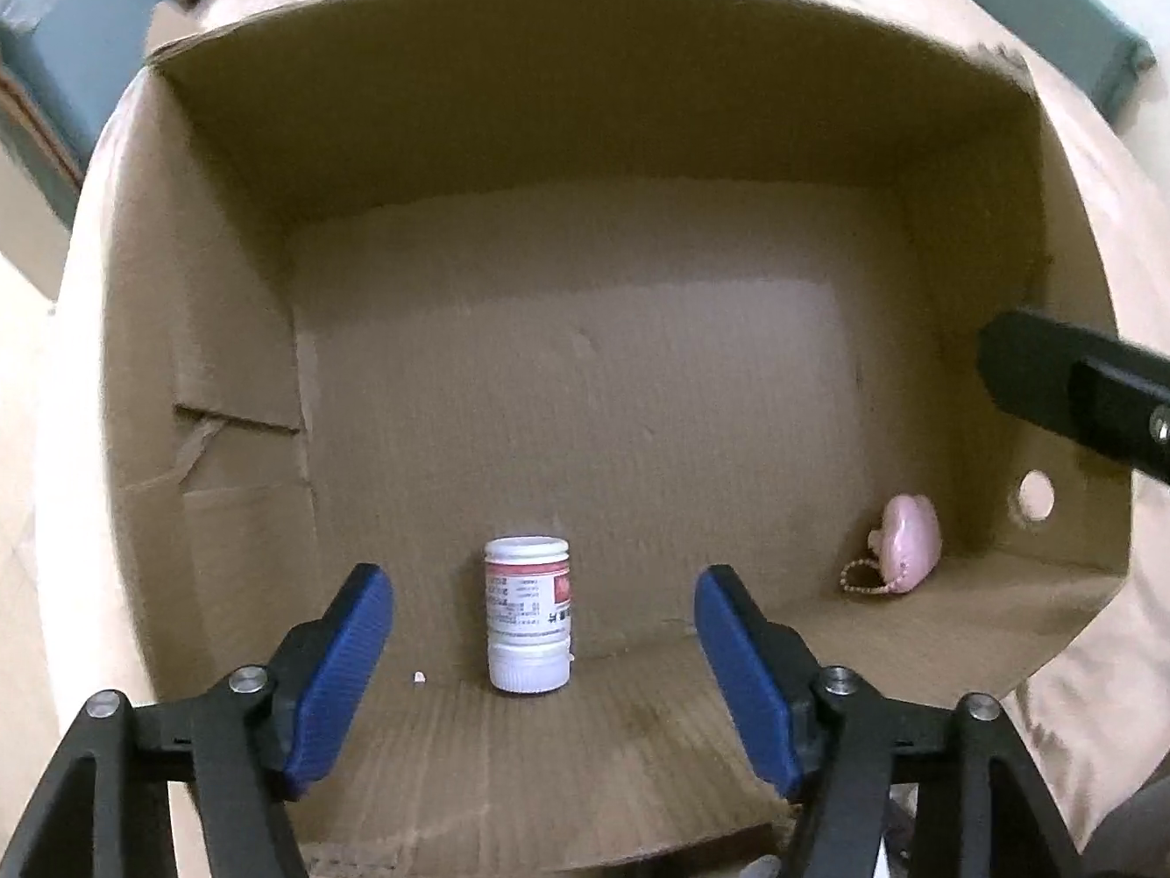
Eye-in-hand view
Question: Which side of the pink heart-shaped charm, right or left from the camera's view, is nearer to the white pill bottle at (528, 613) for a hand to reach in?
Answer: left

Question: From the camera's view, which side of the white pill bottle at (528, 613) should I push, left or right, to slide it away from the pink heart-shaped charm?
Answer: right

